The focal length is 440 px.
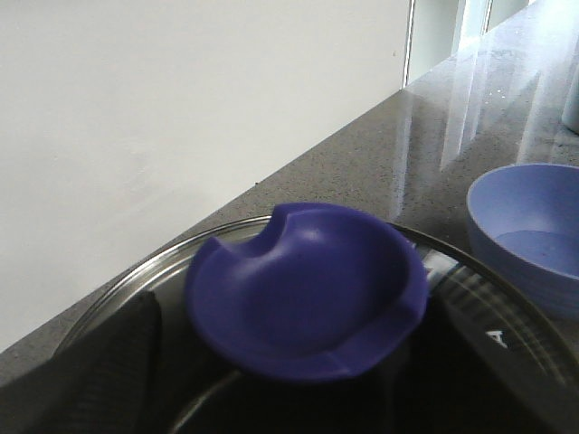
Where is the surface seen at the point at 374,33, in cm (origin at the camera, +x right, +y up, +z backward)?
(11.5, 22.7, -61.7)

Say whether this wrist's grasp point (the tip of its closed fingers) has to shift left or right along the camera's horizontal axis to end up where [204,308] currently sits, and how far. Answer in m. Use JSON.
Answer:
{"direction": "left", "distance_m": 0.021}

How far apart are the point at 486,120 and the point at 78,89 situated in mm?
536

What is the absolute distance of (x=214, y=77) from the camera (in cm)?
41.7

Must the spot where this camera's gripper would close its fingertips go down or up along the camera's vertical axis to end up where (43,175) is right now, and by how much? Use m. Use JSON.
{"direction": "up", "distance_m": 0.049}

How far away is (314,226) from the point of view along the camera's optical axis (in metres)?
0.140

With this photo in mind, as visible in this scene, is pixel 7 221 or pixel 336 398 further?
pixel 7 221

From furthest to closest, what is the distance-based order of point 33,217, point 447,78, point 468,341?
point 447,78
point 33,217
point 468,341

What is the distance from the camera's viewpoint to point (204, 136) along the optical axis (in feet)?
1.418

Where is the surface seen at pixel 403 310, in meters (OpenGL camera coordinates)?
(0.027, -0.027, -0.108)

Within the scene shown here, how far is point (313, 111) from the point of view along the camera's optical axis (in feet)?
1.859

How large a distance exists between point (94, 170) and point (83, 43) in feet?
0.311

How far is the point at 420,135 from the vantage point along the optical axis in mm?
612

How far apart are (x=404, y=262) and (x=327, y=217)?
3.0 centimetres

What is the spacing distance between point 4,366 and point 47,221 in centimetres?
11.2

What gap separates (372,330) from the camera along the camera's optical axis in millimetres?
109

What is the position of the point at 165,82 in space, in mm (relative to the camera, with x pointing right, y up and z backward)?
(-105, 98, -377)

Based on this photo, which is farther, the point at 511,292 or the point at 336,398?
the point at 336,398

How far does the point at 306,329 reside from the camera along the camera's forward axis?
11.2 centimetres

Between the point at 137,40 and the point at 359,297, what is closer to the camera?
the point at 359,297

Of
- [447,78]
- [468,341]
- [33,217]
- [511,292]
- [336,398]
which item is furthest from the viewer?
[447,78]

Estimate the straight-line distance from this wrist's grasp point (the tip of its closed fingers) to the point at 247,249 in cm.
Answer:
2.8

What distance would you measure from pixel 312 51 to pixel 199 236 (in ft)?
1.229

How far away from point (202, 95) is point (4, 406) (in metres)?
0.372

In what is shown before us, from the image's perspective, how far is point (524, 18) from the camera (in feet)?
3.568

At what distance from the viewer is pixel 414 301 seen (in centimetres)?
10.9

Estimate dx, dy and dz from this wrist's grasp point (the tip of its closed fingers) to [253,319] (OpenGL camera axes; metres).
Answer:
(-0.009, 0.002, 0.002)
